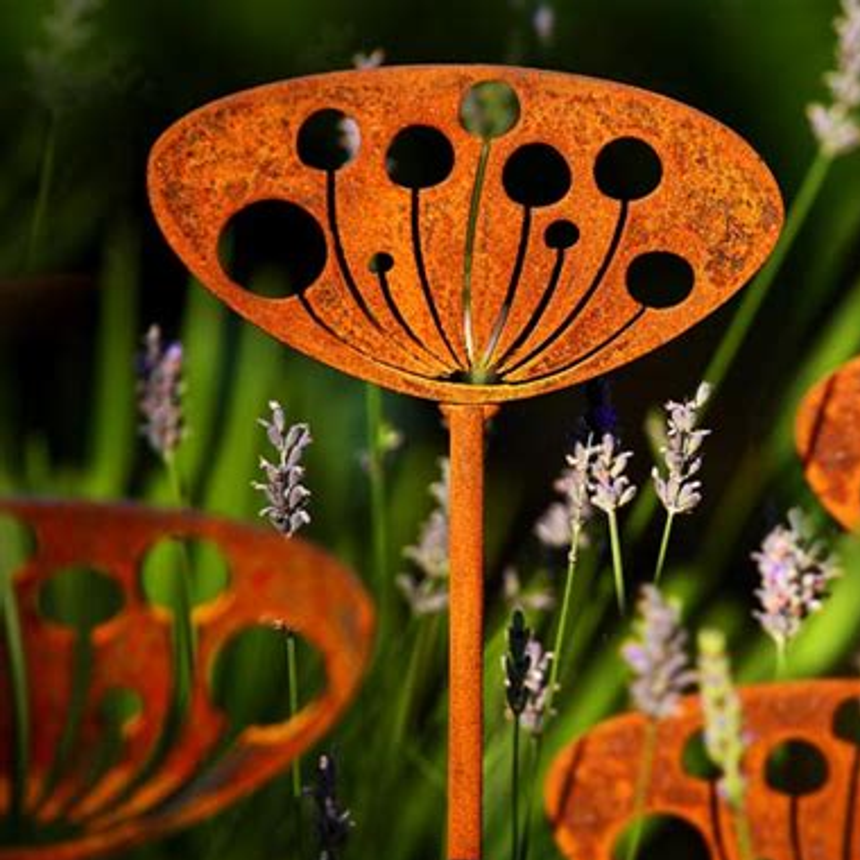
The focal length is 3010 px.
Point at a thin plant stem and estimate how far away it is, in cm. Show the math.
Location: (768, 272)
Edge pixels: (702, 410), (827, 155)
Span in the image = sqrt((827 - 702)^2 + (410 - 155)^2) = 284 px
Real span ≈ 9.7 cm
Depth = focal length * real span / span in the image = 3010 * 9.7 / 284 = 102.8 cm
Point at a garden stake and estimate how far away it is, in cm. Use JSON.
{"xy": [462, 270], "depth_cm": 80.3}
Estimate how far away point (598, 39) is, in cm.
122.4
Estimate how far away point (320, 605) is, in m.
0.655
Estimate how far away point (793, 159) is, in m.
1.208
